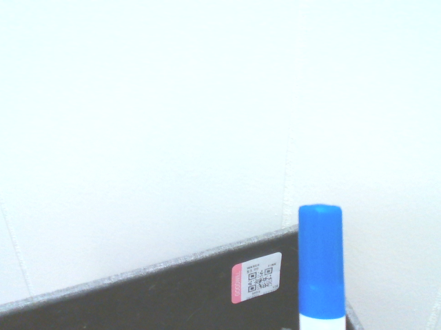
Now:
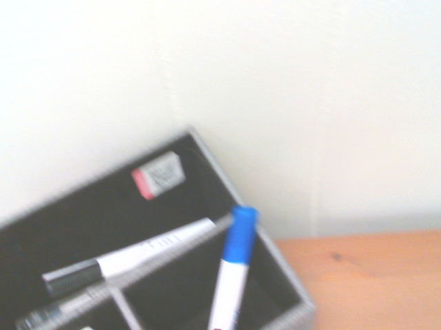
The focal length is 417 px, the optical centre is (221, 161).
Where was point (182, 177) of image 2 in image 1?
[276, 284]
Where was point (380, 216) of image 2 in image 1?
out of view
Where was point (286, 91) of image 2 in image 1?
[425, 214]
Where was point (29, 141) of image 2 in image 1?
[125, 204]
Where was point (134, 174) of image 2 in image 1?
[231, 266]
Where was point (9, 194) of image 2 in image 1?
[77, 259]
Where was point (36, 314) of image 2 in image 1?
out of view
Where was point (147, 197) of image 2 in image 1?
[233, 300]
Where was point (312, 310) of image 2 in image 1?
out of view
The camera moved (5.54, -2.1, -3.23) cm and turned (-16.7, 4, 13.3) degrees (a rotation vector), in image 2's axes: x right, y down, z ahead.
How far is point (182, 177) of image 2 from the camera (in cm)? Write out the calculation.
In image 1: (276, 284)
Lens distortion: small
Corrected for the turn = (276, 284) rotated by (16.7, -4, -13.3) degrees = (257, 148)
Shift in x = 257 − 182 = 75 px
Pixels from centre = 257 − 221 = 36 px
Depth = (focal length × move right − pixels from centre × move ahead) / shift = (417 × 5.54 − 36 × (-3.23)) / 75 = (2310.18 − (-116.28)) / 75 = 2426.46 / 75 = 32.4 cm
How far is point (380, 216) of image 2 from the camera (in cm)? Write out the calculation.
In image 1: out of view, so can't triangulate
Estimated depth ≈ 39.1 cm
